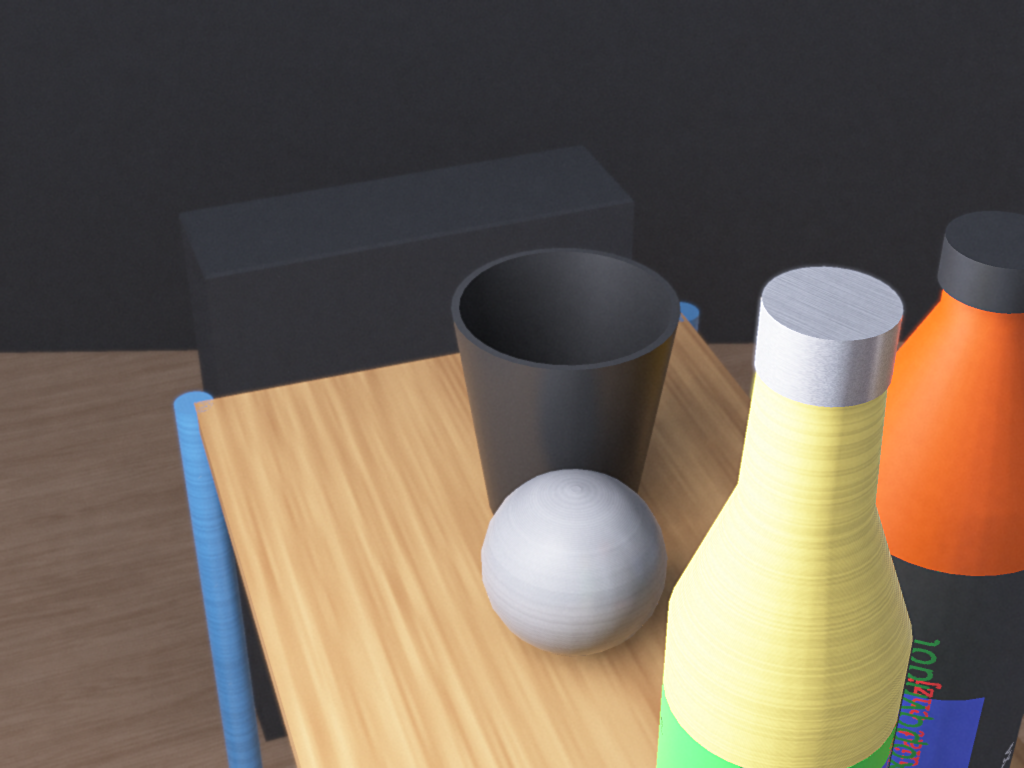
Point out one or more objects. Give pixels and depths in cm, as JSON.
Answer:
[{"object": "bottle", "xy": [797, 553], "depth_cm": 35.9}]

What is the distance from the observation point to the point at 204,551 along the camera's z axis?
0.746 m

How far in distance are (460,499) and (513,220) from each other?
1.495 metres

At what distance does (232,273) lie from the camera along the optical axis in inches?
79.24

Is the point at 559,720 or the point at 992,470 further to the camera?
the point at 559,720

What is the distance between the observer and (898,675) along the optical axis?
37.8cm

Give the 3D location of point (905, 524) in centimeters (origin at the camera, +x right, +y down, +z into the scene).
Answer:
(10.5, 3.8, 42.3)

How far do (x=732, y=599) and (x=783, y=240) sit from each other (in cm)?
297.5

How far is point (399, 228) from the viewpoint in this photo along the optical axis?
2.101 metres

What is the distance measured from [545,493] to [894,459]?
0.158 m

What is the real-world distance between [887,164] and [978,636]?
286.3 cm

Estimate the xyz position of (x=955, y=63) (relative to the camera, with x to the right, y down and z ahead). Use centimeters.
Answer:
(85.9, -62.1, 306.1)

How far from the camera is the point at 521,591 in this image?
0.542m

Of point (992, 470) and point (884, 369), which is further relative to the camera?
point (992, 470)

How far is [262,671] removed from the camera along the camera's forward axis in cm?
240.4

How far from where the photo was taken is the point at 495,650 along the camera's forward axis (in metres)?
0.579

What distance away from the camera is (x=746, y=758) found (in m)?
0.382

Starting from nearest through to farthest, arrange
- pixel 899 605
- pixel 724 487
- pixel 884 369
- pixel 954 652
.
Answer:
1. pixel 884 369
2. pixel 899 605
3. pixel 954 652
4. pixel 724 487
